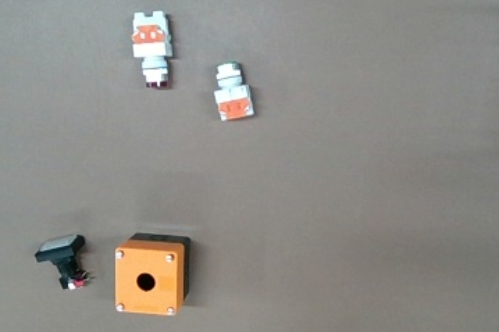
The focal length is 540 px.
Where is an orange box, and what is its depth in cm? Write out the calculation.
Position in the image: (149, 261)
Edges: (116, 272), (188, 276)
Apparent size = √((188 − 116)² + (276 − 272)²) = 72 px
Actual size ≈ 8.1 cm
Depth = focal length × actual size ÷ apparent size = 540 × 8.1 ÷ 72 = 60.8 cm
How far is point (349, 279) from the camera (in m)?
0.67
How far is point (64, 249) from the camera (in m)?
0.65
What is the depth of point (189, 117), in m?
0.64
